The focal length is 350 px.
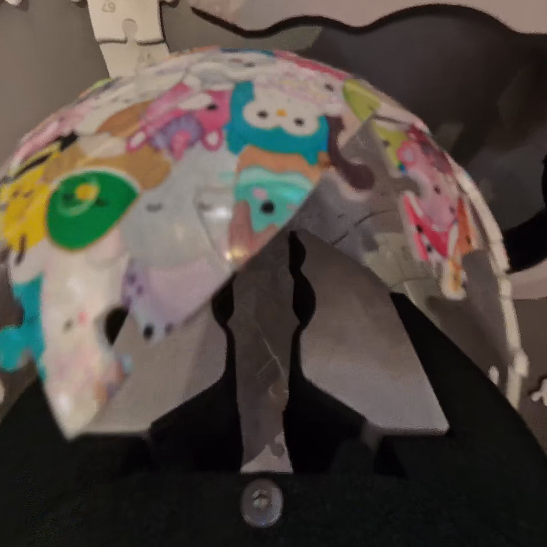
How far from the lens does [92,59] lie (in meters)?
0.131

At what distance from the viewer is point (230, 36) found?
0.421 feet

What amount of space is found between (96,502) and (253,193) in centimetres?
4.8

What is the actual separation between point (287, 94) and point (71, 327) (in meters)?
0.044

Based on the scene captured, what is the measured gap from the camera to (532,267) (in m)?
0.104

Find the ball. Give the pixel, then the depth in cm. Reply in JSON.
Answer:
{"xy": [212, 204], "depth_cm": 4.3}

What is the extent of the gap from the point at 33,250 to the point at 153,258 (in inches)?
0.68

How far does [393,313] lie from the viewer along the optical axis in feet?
0.289

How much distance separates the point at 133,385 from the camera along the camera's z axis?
0.070 meters

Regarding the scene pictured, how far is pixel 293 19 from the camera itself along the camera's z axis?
0.067 meters

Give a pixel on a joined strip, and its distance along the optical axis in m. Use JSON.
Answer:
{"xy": [128, 4], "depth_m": 0.121}

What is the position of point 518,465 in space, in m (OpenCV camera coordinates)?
(0.040, 0.031, 0.059)

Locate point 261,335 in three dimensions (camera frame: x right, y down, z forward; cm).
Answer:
(-0.7, 3.4, 19.6)

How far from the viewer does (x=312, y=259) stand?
0.354ft

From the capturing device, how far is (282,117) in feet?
0.161

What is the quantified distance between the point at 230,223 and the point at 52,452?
51 mm
